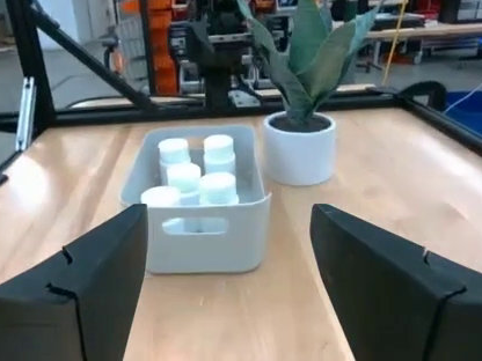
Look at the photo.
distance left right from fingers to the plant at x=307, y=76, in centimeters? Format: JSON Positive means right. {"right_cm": 12.6}
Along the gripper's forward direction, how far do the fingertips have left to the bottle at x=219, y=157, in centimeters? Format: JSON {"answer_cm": 29.9}
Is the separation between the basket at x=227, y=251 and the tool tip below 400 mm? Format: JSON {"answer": true}
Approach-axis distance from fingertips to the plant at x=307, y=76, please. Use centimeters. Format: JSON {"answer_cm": 35.3}
